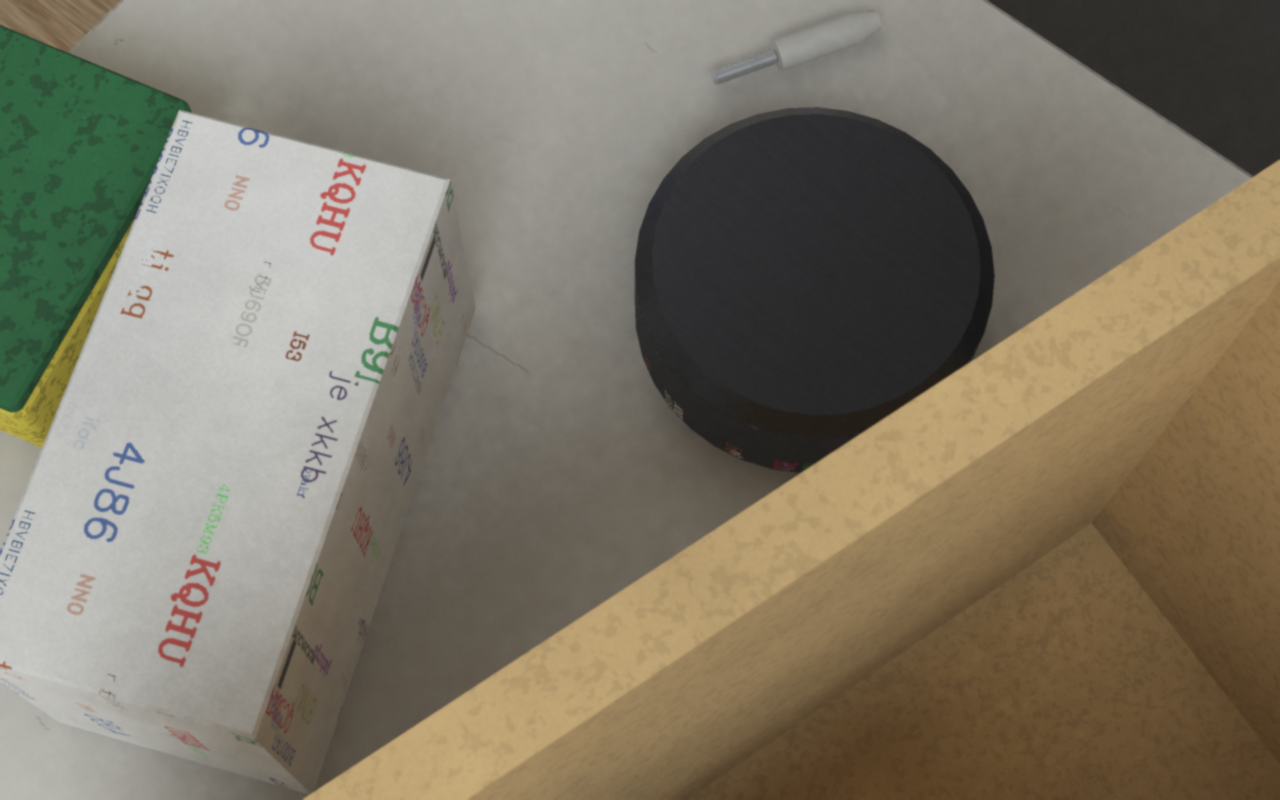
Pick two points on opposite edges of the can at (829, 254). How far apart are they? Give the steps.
Real size ≈ 8.7 cm
Opposite edges: (649, 373), (954, 173)
Size in the image = √((954 - 649)² + (373 - 173)²) = 365 px
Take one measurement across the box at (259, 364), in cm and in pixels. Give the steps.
Real size ≈ 13.9 cm
Opposite edges: (133, 742), (332, 149)
Size in the image = √((332 - 133)² + (742 - 149)²) = 625 px
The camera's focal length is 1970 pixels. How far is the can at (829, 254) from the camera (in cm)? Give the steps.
Depth = focal length · real size / size in the image = 1970 · 8.7 / 365 = 47.0 cm
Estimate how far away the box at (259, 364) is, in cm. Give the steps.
Depth = focal length · real size / size in the image = 1970 · 13.9 / 625 = 43.8 cm
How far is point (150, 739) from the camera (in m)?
0.437
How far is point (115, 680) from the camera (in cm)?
38.7
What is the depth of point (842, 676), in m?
0.430
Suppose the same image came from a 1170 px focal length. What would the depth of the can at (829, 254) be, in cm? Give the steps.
Depth = focal length · real size / size in the image = 1170 · 8.7 / 365 = 27.9 cm
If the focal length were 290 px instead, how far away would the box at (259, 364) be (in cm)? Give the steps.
Depth = focal length · real size / size in the image = 290 · 13.9 / 625 = 6.4 cm
